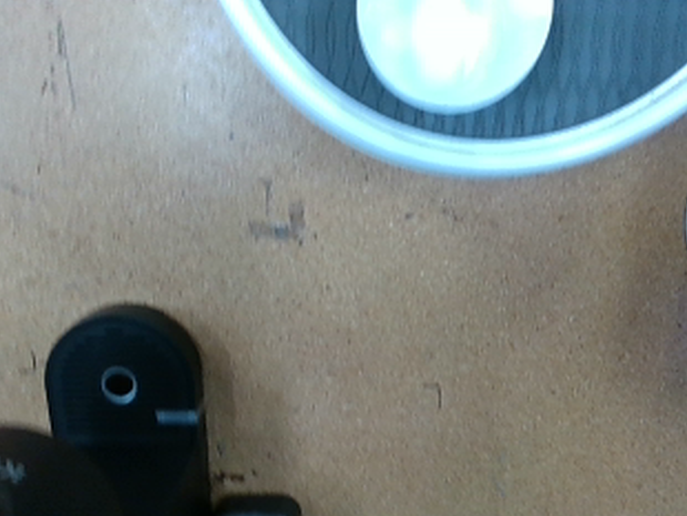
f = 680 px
[request] Determine whether the surface at column 16, row 142 is located at a distance greater than 100 cm from the camera.
[reply] No
[request] How distant is the surface at column 16, row 142 from the surface at column 513, row 54? (Unit: cm) Digits only.
[reply] 41.6
[request] Give me the depth of the surface at column 366, row 171. (Unit: cm) Digits only.
[reply] 52.7
[request] Between the surface at column 612, row 435 and the surface at column 513, row 54, what's closest to the camera?
[reply] surface at column 513, row 54
[request] How far does the surface at column 286, row 158 lie from the point of view of this shot? (Unit: cm) Digits only.
[reply] 52.6
[request] Estimate the camera's range to the surface at column 484, row 472. (Unit: cm) Digits only.
[reply] 59.0
[request] How far is it from the surface at column 38, row 258 over to the surface at column 484, row 472? (Unit: cm) Digits only.
[reply] 41.3
